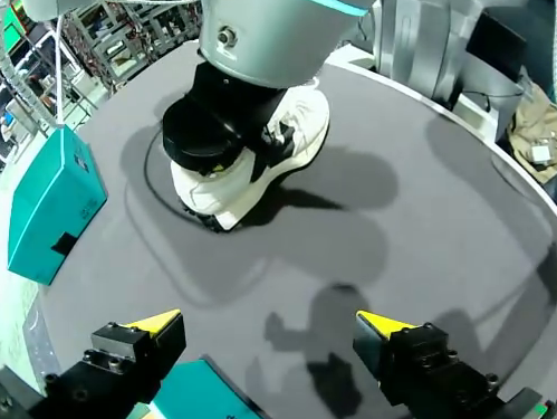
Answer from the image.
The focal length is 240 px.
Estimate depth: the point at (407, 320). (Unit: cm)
It's about 23.7 cm away.
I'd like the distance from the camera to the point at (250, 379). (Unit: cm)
23.6 cm, roughly.
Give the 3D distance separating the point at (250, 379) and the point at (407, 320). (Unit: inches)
My estimate is 8.3 in.
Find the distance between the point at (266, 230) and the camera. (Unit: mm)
Its depth is about 328 mm.
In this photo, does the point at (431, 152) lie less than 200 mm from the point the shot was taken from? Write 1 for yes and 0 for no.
0
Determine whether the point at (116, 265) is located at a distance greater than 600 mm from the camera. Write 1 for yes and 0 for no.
0
